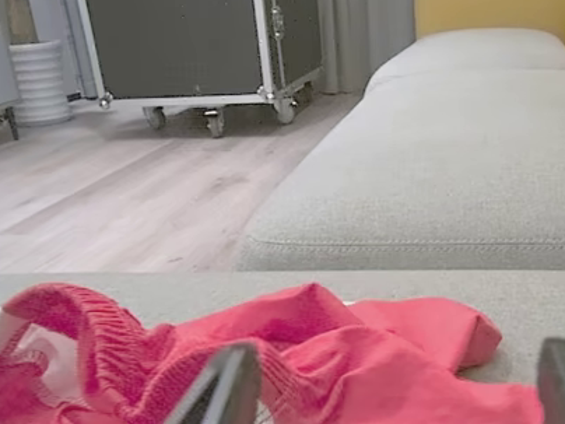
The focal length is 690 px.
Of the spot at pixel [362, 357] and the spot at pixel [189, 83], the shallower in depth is the spot at pixel [362, 357].
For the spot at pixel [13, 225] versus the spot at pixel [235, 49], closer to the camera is the spot at pixel [13, 225].
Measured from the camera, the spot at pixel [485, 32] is 247 centimeters away.
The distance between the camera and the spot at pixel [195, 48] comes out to 283 centimeters.
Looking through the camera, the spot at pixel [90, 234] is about 187 centimeters away.
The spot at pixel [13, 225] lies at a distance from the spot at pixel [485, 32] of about 166 centimeters.
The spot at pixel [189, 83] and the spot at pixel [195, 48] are 14 centimeters apart.
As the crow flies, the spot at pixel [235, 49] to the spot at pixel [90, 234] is 119 centimeters.
